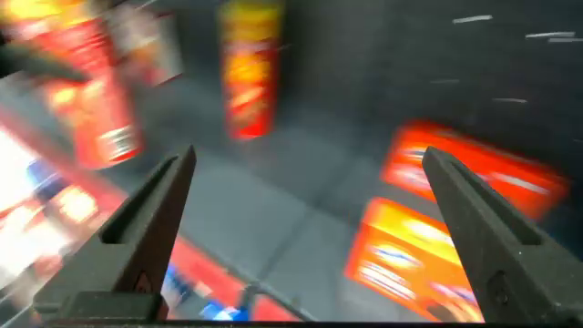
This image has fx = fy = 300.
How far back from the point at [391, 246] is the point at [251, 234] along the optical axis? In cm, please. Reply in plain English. It's 9.2 cm deeper.
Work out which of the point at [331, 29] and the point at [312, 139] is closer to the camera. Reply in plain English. The point at [331, 29].
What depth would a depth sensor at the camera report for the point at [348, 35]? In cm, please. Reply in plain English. Close to 41.5 cm.
